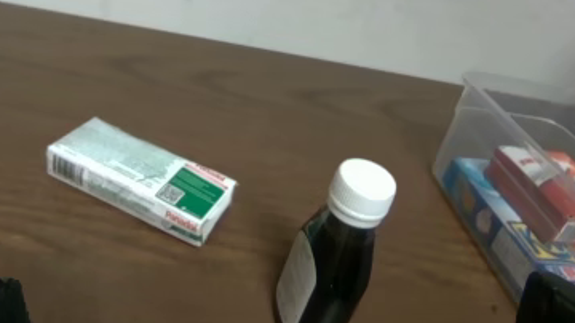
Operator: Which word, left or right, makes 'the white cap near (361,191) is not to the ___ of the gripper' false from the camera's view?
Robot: right
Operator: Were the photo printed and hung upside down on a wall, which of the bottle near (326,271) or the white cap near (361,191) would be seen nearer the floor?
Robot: the white cap
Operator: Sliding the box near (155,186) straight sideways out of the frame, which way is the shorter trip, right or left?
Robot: left
